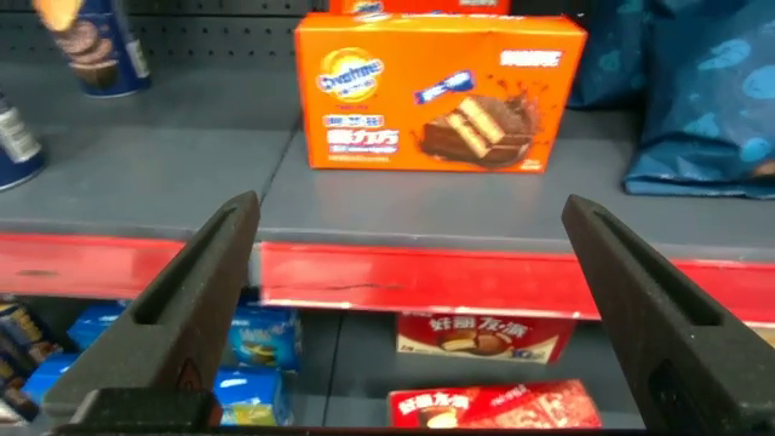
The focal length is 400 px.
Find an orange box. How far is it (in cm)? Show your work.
Pixel: (434, 90)
Opposite edges: (300, 89), (567, 95)
Apparent size = √((567 - 300)² + (95 - 89)²) = 267 px
True size ≈ 18.7 cm
Depth = focal length · true size / apparent size = 400 · 18.7 / 267 = 28.0 cm
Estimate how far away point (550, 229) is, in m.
0.261
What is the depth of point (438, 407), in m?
0.486
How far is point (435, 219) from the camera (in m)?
0.268
